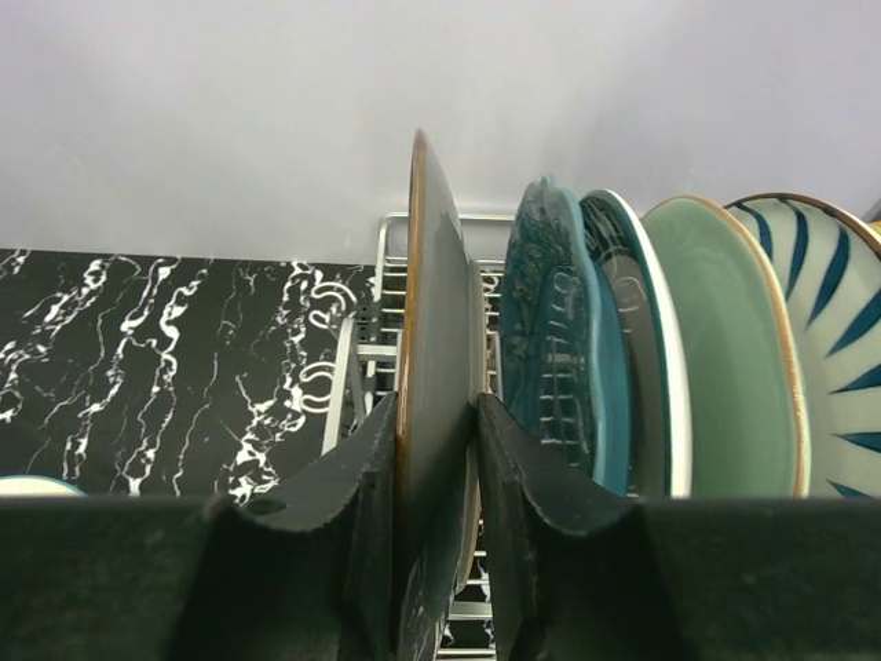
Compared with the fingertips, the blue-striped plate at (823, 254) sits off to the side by 14.4 centimetres right.
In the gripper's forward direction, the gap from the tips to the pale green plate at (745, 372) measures 1.9 centimetres.
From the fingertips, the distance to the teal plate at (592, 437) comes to 4.2 centimetres.
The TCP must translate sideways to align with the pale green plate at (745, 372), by 9.7 centimetres right.
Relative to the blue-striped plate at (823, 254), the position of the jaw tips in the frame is lower.
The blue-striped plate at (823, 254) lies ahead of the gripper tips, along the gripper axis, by 7.1 centimetres.
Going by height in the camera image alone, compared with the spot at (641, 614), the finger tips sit higher.
